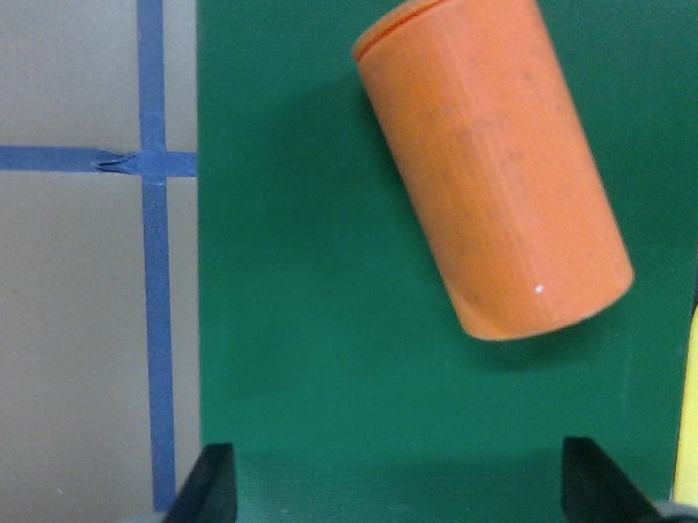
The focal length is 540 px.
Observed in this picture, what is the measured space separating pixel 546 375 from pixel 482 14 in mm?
107

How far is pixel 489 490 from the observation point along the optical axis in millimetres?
171

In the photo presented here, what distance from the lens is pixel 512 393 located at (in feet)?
0.547

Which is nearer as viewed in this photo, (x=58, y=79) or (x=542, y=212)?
(x=542, y=212)

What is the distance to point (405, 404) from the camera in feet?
0.546

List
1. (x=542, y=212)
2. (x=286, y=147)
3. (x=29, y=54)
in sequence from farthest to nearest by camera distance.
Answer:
(x=29, y=54), (x=286, y=147), (x=542, y=212)

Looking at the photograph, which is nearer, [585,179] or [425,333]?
[585,179]

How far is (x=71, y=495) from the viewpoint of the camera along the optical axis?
237 mm

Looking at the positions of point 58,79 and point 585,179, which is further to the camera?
point 58,79

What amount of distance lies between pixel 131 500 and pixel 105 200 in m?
0.131

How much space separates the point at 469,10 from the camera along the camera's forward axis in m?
0.119

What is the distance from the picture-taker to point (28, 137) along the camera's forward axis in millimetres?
216

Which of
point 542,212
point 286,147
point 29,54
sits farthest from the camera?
point 29,54

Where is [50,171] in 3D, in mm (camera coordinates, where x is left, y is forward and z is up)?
(121, 218, 36)

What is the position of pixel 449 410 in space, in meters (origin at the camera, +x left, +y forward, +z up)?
(-0.031, 0.167, -0.046)

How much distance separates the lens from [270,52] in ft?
0.494

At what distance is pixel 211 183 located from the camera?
6.07 inches

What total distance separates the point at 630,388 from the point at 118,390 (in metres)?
0.198

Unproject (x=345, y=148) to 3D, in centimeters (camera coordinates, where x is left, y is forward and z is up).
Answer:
(0.1, 15.5, 3.3)

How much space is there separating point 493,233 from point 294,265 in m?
0.060

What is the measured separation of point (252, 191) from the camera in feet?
0.510

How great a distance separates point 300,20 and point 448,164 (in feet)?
0.204

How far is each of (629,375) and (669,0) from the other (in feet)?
0.365
